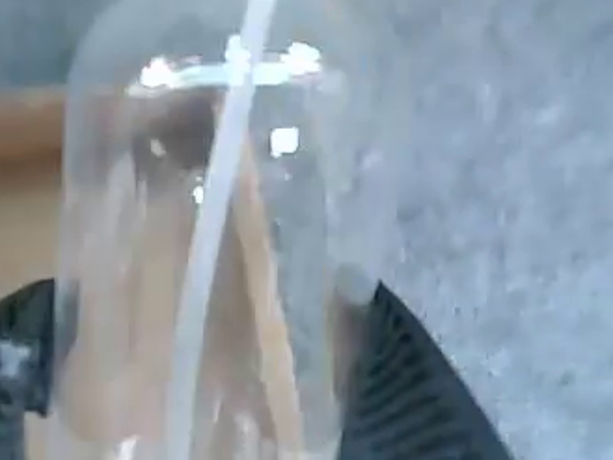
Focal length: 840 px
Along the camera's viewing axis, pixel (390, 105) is 0.197 m out.
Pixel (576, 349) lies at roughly 0.199 m from the camera.
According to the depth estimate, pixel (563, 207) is 0.198 m from the camera.
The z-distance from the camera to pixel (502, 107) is 0.198 m.
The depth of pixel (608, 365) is 0.198 m.
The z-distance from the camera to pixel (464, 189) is 0.199 m.
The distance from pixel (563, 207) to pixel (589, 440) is 0.051 m.
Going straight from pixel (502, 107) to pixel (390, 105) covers 0.025 m.
